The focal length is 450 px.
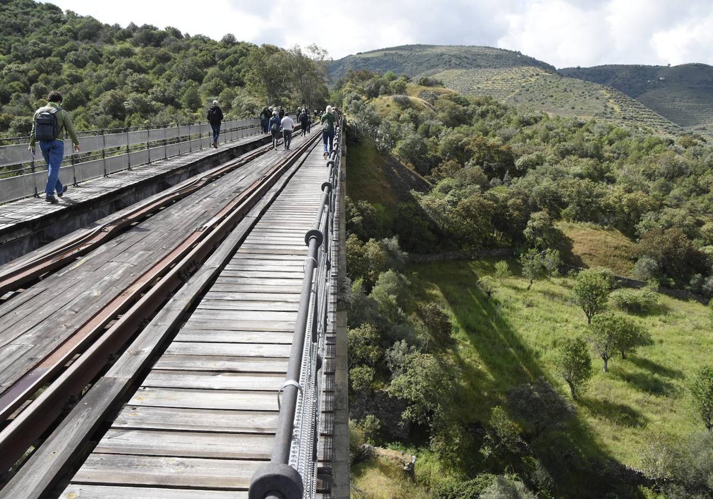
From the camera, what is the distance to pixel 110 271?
572cm

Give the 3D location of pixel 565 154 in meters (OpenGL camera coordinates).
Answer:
(28.80, 13.03, -61.62)

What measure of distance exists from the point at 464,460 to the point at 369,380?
17.1ft

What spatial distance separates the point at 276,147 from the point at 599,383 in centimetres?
1948

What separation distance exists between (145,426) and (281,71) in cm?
5591

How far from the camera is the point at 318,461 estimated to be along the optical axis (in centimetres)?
351

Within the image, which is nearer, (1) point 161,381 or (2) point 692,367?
(1) point 161,381

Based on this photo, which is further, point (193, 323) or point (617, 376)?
point (617, 376)

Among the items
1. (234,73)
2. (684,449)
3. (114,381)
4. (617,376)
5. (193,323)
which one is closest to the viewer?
(114,381)

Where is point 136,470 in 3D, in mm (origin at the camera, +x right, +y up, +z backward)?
(-1302, -1305, -2650)

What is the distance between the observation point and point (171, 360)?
3777 mm

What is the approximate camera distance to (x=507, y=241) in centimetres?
3928

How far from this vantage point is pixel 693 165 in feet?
191

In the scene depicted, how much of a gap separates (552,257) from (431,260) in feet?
29.9

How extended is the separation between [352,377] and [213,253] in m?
15.5

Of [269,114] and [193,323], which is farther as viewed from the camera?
[269,114]

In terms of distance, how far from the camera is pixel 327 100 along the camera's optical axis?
70.6 meters

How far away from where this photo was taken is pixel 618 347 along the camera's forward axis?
23328 millimetres

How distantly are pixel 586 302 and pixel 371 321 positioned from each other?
13.8 meters

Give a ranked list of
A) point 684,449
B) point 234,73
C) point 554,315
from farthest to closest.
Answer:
point 234,73, point 554,315, point 684,449

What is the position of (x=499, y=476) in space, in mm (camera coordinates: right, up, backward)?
(5053, -8003, -15781)

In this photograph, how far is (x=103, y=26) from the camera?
7100 centimetres

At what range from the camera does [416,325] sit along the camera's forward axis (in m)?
24.3
